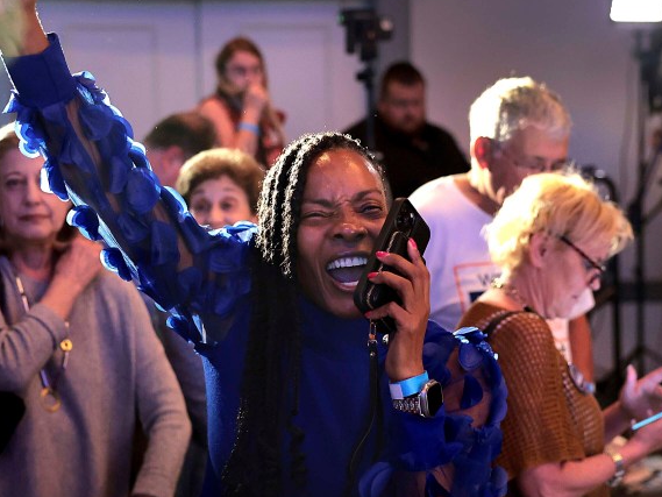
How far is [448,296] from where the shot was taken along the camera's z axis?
2286 mm

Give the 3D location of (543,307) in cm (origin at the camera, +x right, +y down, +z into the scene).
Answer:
(42, 12, 191)

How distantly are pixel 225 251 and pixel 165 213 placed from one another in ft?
0.33

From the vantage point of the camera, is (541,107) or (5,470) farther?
(541,107)

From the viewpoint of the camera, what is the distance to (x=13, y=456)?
1.83 m

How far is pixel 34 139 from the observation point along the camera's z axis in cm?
124

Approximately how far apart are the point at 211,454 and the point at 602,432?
2.73ft

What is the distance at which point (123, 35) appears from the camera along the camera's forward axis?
526 centimetres

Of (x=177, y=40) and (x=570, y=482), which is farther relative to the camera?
(x=177, y=40)

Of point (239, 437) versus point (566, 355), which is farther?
point (566, 355)

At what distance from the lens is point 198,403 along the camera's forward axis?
2.22m

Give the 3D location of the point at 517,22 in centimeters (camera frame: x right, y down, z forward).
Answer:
(108, -131, 569)

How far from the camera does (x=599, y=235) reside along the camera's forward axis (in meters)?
1.89

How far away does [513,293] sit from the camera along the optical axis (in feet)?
6.14

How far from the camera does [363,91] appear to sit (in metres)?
5.41

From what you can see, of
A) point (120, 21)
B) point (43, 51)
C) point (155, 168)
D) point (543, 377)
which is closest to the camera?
point (43, 51)

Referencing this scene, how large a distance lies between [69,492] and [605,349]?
4.42 metres

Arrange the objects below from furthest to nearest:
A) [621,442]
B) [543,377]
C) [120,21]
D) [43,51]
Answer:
[120,21] > [621,442] > [543,377] > [43,51]

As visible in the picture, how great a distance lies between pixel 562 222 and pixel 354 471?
2.78 ft

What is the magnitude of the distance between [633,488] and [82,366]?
1.71m

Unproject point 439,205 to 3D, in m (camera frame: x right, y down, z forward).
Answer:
(0.26, -0.10, 2.37)

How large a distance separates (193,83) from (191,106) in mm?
135

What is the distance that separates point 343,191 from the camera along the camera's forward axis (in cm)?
129
